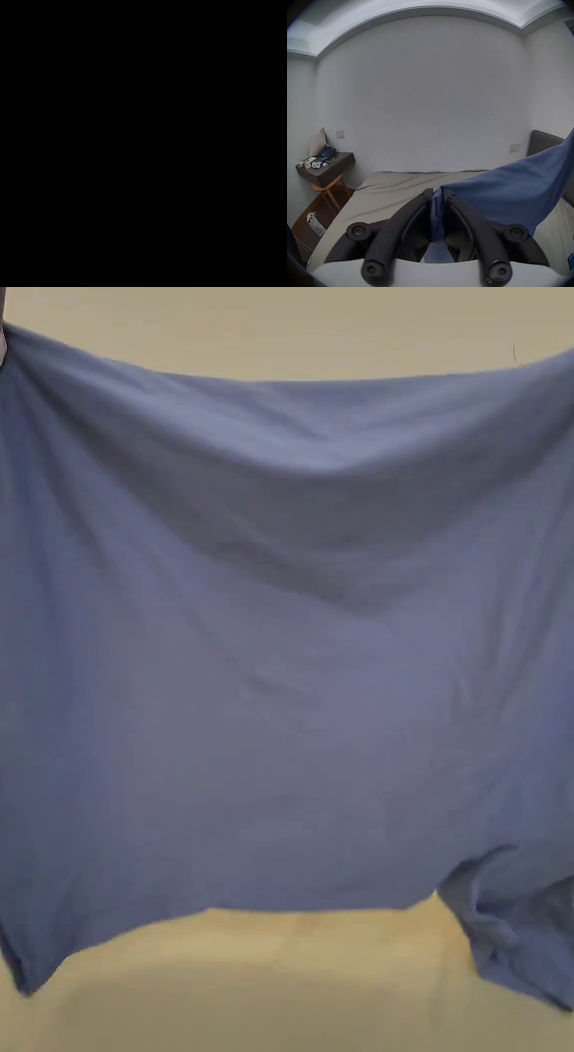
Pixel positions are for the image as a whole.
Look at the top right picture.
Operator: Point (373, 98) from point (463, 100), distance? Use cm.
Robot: I'd say 90 cm.
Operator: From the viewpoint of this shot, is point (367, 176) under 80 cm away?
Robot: No.
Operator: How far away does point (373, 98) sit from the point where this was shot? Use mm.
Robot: 942 mm, roughly.
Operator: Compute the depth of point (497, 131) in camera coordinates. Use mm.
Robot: It's 974 mm away.
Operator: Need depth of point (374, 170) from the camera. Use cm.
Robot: That's 119 cm.
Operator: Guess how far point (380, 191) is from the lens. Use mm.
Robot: Approximately 839 mm.
